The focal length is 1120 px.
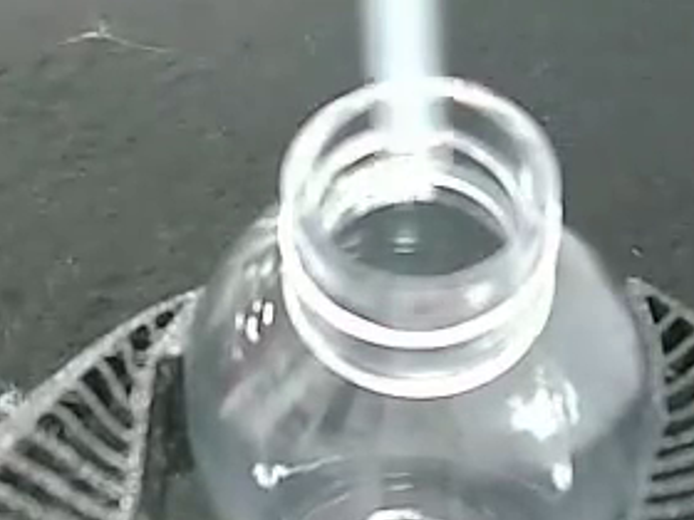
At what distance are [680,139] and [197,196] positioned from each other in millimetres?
167

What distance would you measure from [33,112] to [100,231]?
3.41 inches

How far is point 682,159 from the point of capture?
1.235ft

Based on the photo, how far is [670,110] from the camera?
0.400 meters

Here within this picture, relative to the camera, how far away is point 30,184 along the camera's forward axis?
0.383 metres

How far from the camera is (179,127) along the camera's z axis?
1.335ft

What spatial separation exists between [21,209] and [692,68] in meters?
0.251

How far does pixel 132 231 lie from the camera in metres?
0.357

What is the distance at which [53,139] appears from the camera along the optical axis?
405 mm

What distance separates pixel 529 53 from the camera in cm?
43.7

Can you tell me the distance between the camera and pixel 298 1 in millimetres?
481

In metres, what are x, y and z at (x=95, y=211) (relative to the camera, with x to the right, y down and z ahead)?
(-0.082, -0.016, 0.367)

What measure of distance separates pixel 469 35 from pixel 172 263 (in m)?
0.175

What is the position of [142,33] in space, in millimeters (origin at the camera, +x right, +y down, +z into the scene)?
(-86, -95, 465)

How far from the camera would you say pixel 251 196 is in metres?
0.370

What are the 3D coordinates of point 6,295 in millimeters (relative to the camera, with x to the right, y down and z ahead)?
(-99, 10, 332)
